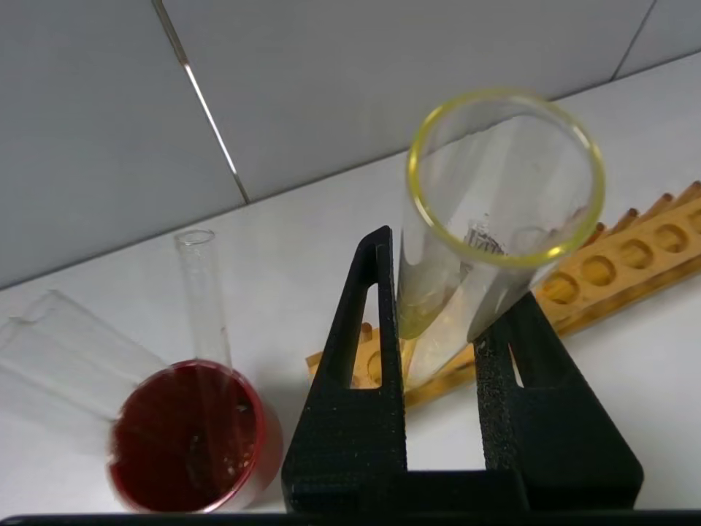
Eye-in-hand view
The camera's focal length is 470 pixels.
What's the depth to point [468, 70]?
[1] 217 millimeters
[2] 386 millimeters
Answer:
[2]
Tell me the distance between the camera and point [637, 137].
[1] 438 millimeters
[2] 177 millimeters
[3] 279 millimeters
[4] 688 millimeters
Answer:
[1]
Give me the depth of point [293, 402].
[1] 760 millimeters
[2] 354 millimeters
Answer:
[2]
distance from camera to point [136, 102]?
[1] 309 millimeters
[2] 675 millimeters
[3] 142 millimeters
[4] 65 millimeters
Answer:
[1]
Please identify which of point [609, 456] and point [286, 68] is nearest the camera.
[1] point [609, 456]
[2] point [286, 68]
Answer:
[1]
please estimate depth for point [198, 78]
[1] 575 millimeters
[2] 309 millimeters
Answer:
[2]
